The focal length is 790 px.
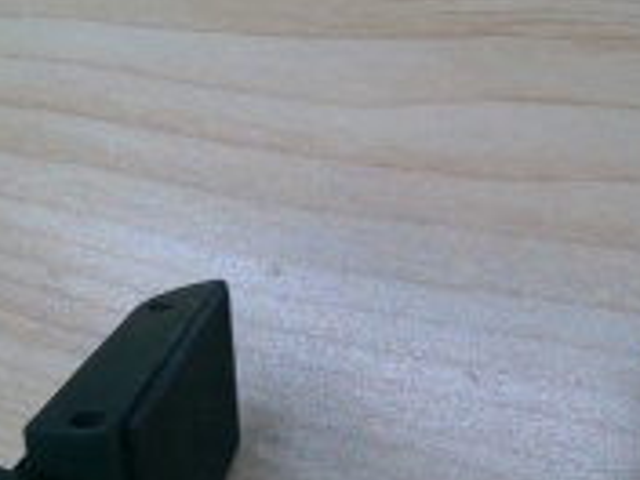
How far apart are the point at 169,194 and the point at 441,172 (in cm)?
4.4

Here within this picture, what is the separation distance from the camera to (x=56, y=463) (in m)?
0.065

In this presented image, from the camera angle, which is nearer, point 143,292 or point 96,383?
point 96,383

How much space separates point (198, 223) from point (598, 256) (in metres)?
0.062

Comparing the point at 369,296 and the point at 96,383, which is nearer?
the point at 96,383

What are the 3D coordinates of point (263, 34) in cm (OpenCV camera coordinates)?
(-1.0, -3.7, 14.9)

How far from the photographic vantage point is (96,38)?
0.499 feet

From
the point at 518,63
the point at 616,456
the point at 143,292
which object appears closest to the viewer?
the point at 616,456

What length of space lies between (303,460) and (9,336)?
47mm

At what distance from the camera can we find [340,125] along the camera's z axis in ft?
0.446

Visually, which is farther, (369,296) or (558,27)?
(558,27)

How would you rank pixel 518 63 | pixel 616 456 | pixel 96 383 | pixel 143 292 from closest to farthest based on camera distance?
1. pixel 96 383
2. pixel 616 456
3. pixel 143 292
4. pixel 518 63

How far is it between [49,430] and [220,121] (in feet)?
0.267

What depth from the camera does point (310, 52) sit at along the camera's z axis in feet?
0.479

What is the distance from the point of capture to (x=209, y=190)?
130 millimetres

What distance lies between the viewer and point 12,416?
111mm

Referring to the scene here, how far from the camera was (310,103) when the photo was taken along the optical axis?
13.9 cm

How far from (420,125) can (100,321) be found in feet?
0.197

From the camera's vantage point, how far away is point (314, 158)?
13.2 cm

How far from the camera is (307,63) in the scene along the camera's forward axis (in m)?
0.144

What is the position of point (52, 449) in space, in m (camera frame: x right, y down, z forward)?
(-0.021, 0.017, 0.065)

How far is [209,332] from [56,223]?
0.054 metres

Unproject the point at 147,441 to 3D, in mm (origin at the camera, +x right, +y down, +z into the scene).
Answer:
(-14, 17, 68)
